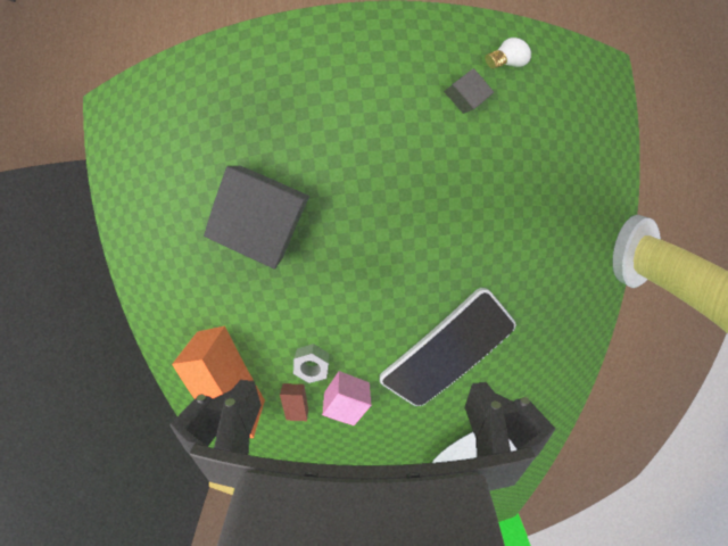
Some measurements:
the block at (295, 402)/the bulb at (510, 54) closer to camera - The bulb
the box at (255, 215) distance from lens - 19.9 cm
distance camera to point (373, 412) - 31.1 cm
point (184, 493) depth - 57.0 cm
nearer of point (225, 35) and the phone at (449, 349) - Point (225, 35)
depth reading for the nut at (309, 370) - 27.6 cm
